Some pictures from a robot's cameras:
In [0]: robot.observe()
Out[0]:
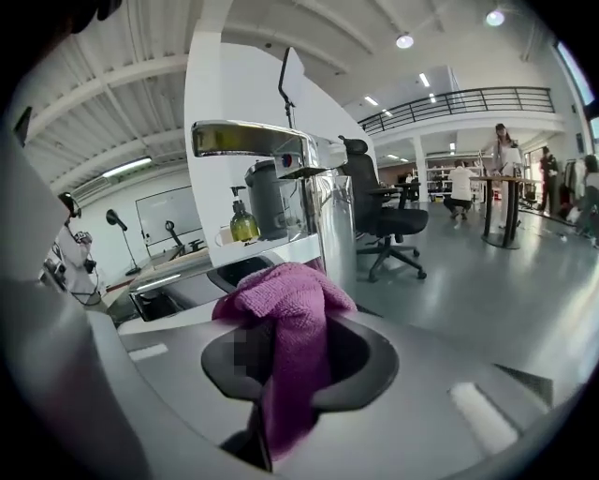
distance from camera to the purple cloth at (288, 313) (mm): 82
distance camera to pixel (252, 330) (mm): 68
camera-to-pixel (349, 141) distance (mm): 1036
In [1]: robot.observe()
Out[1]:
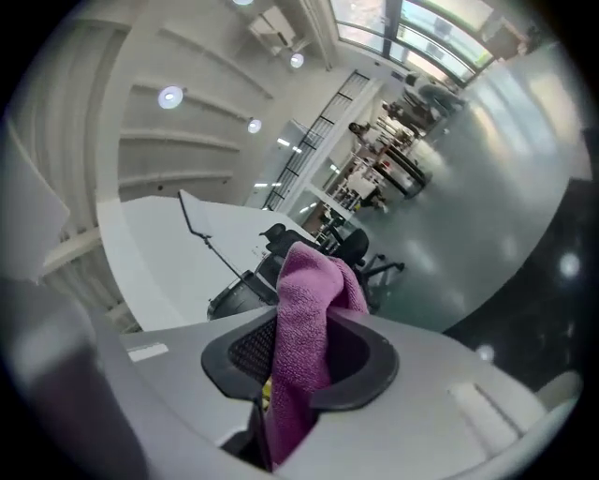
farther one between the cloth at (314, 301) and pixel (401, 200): pixel (401, 200)
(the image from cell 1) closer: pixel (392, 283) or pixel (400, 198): pixel (392, 283)
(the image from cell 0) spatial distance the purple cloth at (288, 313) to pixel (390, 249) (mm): 1272
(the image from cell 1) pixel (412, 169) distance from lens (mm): 1549
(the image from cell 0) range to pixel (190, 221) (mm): 2450
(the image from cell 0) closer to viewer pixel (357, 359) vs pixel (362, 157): pixel (357, 359)
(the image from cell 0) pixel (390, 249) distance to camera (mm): 1089
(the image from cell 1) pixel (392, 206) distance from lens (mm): 2242
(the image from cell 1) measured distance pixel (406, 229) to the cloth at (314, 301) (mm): 1769
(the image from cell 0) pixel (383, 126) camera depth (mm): 3967
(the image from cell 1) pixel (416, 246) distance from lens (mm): 1055
